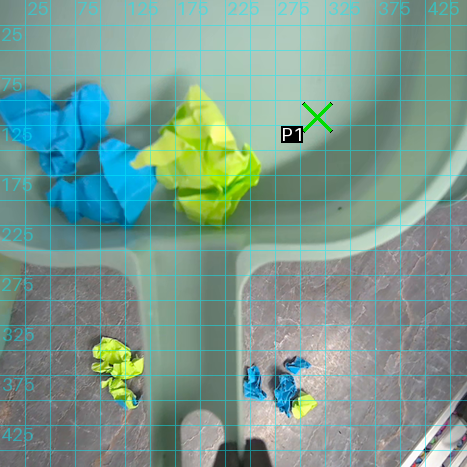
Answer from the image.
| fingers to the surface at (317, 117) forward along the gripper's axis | 0.063 m |
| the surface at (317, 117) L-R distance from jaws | 0.030 m to the right |
